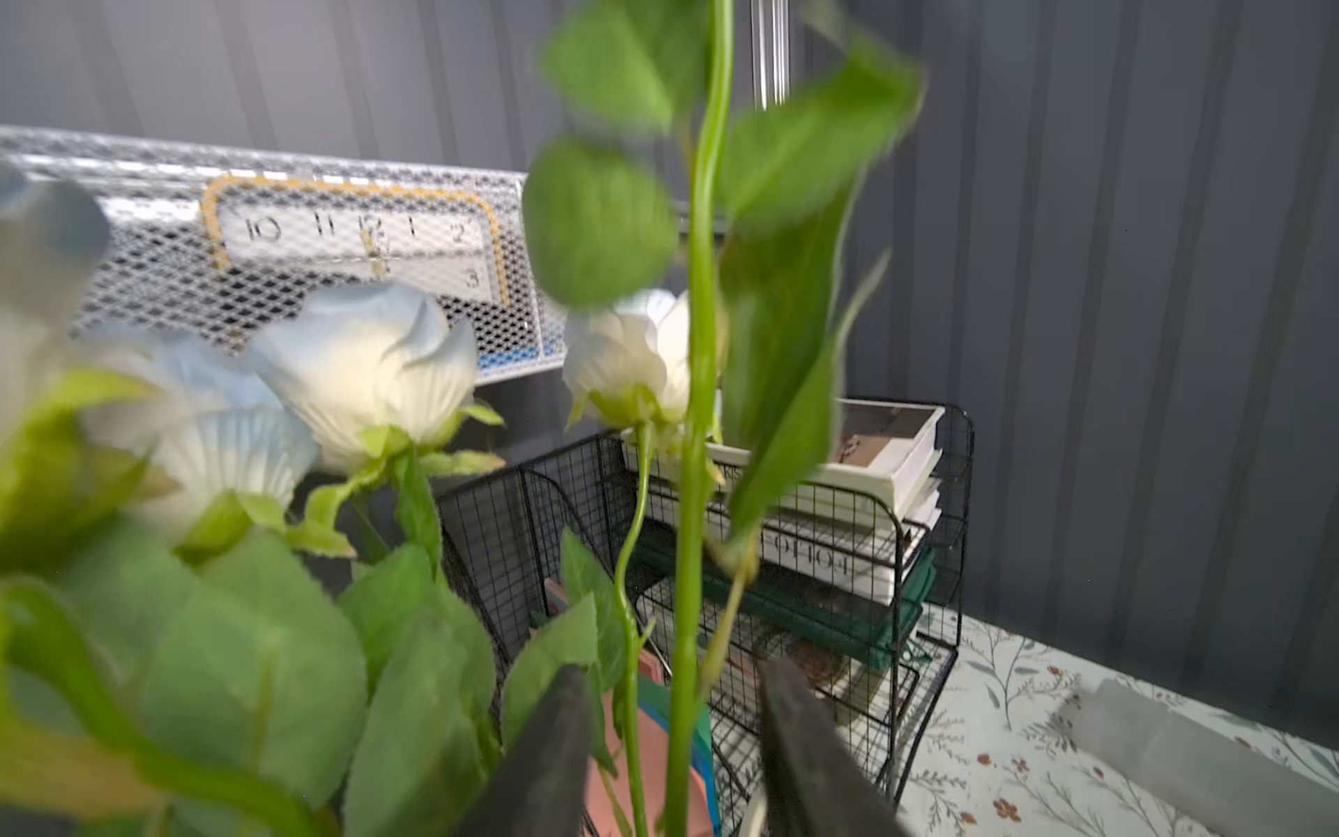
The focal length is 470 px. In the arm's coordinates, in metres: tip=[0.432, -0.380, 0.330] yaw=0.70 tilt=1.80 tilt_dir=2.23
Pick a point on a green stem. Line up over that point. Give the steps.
Green stem: at (722, 106)
Where the gripper would land: (669, 683)
Error right in the picture: about 0.025 m
Error up in the picture: about 0.011 m
Picture right, in the arm's axes = (cos(yaw), sin(yaw)) = (cos(0.70), sin(0.70)) = (0.765, 0.644)
Picture up, in the arm's axes = (-sin(yaw), cos(yaw)) = (-0.644, 0.765)
Move = error right * picture right + error up * picture up = 0.025 * (0.765, 0.644) + 0.011 * (-0.644, 0.765) = (0.012, 0.025) m
Target = tip + move = (0.432, -0.380) + (0.012, 0.025) = (0.444, -0.355) m
Distance to move = sqrt(0.012^2 + 0.025^2) = 0.028 m
Lined up to begin with (within 0.02 m)? 0.028 >= 0.02, so no
